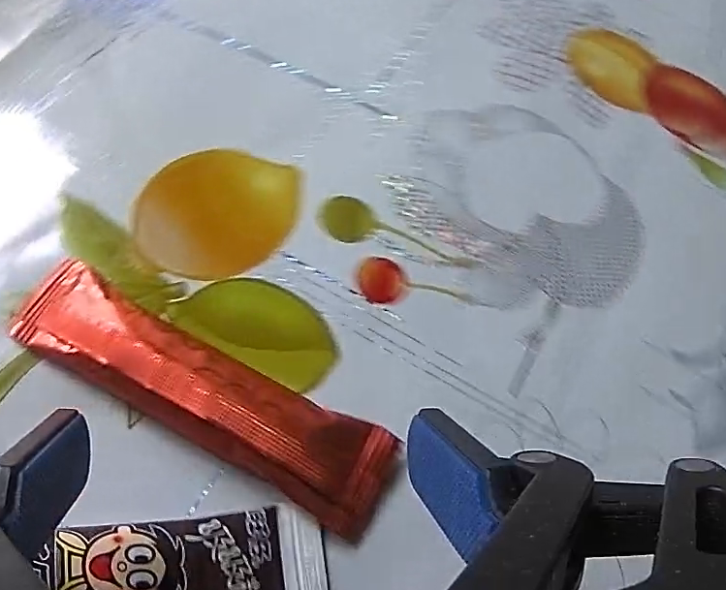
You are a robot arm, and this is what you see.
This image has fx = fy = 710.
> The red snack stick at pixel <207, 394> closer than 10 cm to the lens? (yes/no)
no
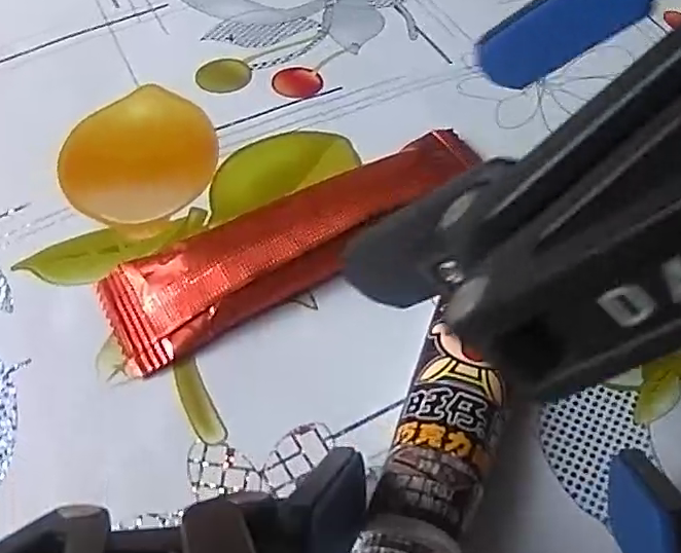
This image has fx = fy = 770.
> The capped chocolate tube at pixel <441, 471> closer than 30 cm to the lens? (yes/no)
yes
